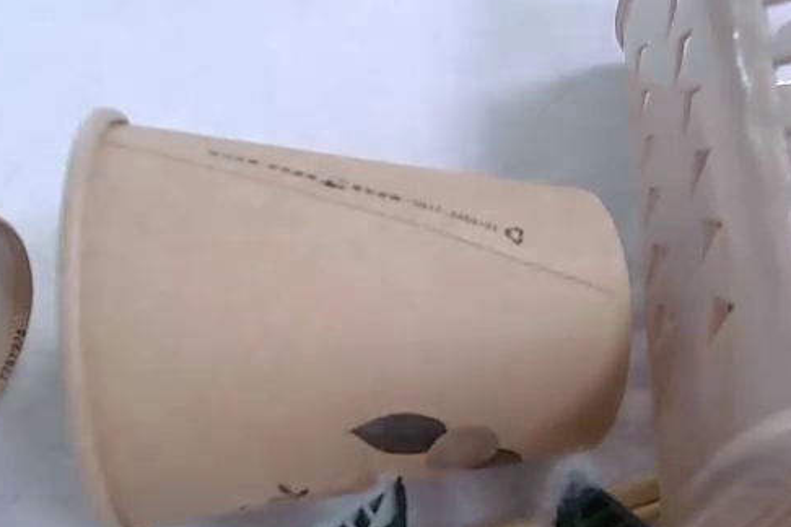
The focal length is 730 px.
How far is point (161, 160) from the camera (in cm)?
10.6
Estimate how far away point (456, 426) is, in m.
0.115
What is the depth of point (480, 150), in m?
0.203
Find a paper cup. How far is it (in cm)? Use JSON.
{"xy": [350, 322], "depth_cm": 10.5}
